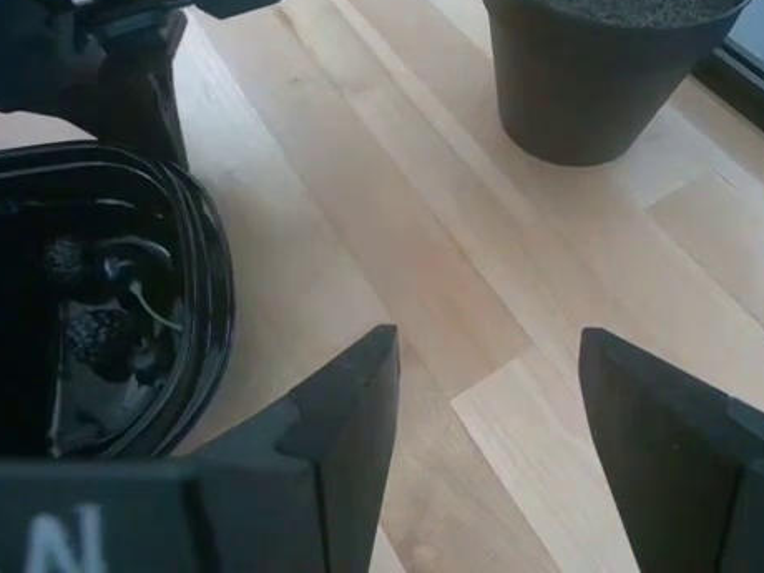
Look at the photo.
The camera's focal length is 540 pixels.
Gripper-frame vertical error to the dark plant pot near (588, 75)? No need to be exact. Up: 0.05 m.
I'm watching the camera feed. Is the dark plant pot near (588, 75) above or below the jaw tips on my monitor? Above.
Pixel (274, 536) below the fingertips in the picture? Yes.
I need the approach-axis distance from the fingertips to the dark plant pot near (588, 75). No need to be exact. 0.15 m.
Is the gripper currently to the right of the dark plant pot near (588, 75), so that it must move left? No.
